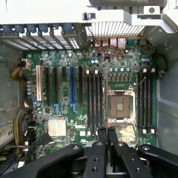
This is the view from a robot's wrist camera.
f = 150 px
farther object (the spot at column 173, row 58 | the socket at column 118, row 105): socket at column 118, row 105
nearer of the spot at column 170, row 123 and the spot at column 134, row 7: spot at column 170, row 123
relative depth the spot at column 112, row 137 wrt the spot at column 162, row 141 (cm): -19.7
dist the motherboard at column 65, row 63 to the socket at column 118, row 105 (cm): 17.0
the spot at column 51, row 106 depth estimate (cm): 37.0
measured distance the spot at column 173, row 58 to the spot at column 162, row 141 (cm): 18.6
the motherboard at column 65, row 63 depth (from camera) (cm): 36.4
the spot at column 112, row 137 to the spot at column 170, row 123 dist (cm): 21.7
